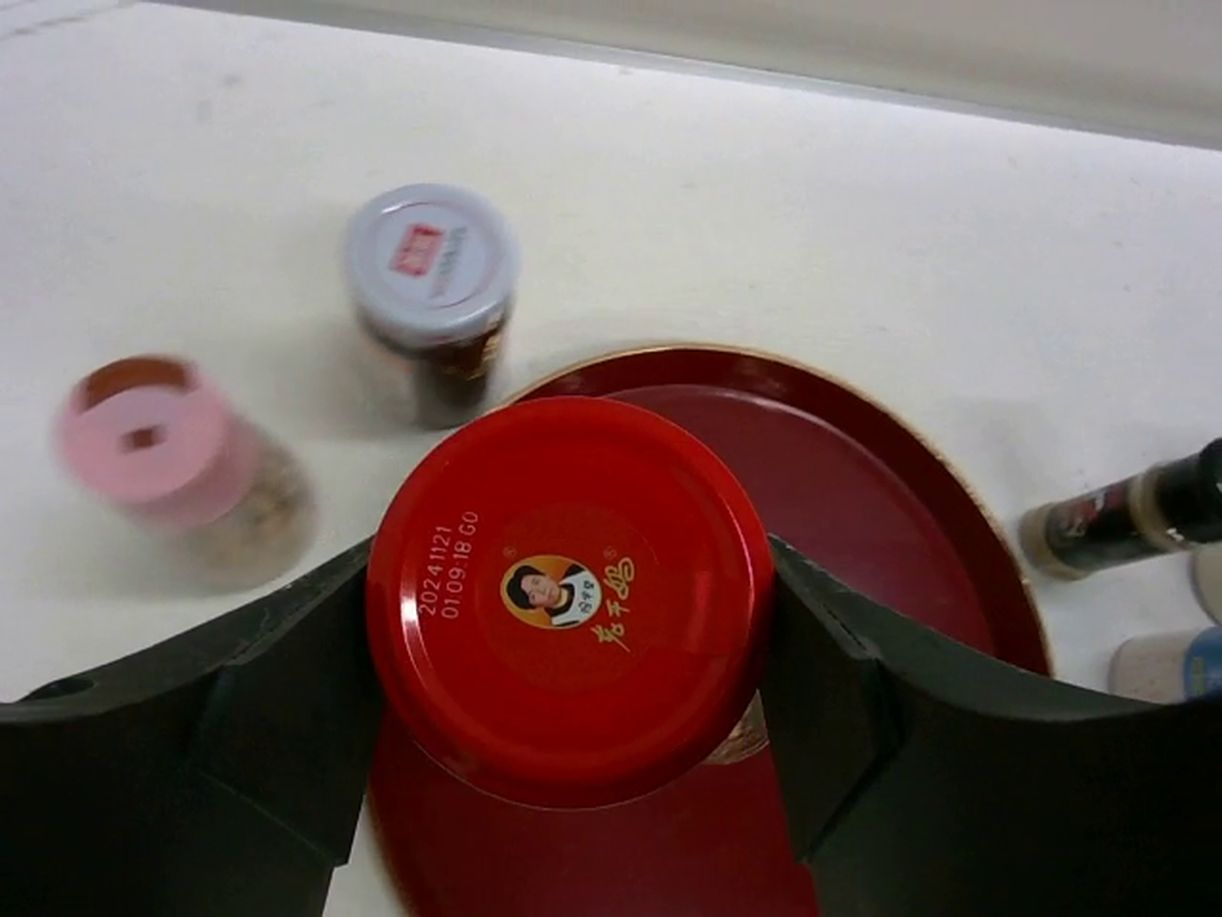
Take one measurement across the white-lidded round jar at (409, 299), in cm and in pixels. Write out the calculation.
Physical size ~ 5.6 cm
Endpoints: (350, 287), (507, 319)
Size in the image = sqrt((507 - 350)**2 + (319 - 287)**2) = 160 px
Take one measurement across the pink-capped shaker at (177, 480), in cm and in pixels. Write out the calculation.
Physical size ~ 4.2 cm
Endpoints: (141, 520), (239, 415)
Size in the image = sqrt((239 - 141)**2 + (520 - 415)**2) = 144 px
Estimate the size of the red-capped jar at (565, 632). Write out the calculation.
Physical size ~ 6.5 cm
Endpoints: (551, 807), (585, 398)
Size in the image = sqrt((585 - 551)**2 + (807 - 398)**2) = 410 px
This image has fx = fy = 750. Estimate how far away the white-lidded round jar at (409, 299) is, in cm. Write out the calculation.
Depth = focal length * physical size / size in the image = 750 * 5.6 / 160 = 26.2 cm
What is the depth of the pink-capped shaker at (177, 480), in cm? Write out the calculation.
Depth = focal length * physical size / size in the image = 750 * 4.2 / 144 = 21.9 cm
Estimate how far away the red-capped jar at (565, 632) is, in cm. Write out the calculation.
Depth = focal length * physical size / size in the image = 750 * 6.5 / 410 = 11.9 cm
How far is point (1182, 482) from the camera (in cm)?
29.4
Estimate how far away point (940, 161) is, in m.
0.450
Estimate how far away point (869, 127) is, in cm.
44.9
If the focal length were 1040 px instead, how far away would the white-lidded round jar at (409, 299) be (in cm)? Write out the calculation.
Depth = focal length * physical size / size in the image = 1040 * 5.6 / 160 = 36.4 cm
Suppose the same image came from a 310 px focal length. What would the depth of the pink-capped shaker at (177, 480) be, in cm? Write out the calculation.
Depth = focal length * physical size / size in the image = 310 * 4.2 / 144 = 9.0 cm
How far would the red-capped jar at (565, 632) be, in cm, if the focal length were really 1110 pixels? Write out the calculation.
Depth = focal length * physical size / size in the image = 1110 * 6.5 / 410 = 17.6 cm
